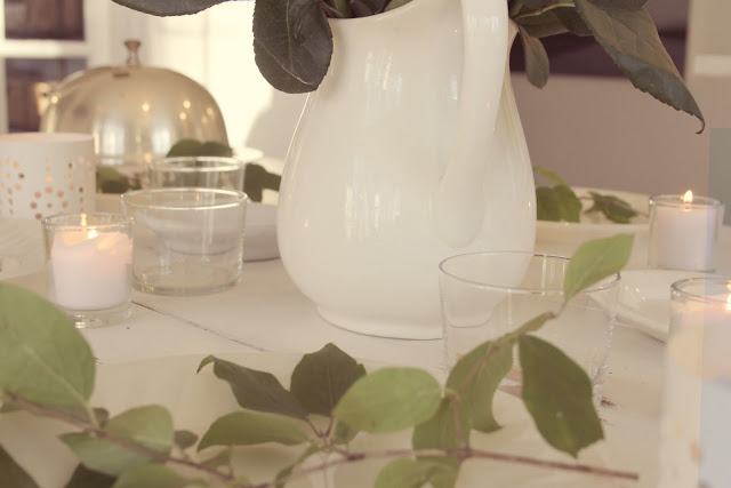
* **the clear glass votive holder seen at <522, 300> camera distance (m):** 0.69
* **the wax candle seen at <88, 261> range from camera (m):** 0.88
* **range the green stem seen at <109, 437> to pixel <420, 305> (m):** 0.30
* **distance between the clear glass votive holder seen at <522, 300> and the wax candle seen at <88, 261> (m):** 0.32
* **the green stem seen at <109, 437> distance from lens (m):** 0.57
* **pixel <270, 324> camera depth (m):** 0.89
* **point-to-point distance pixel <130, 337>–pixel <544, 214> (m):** 0.43
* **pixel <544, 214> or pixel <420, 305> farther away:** pixel <544, 214>
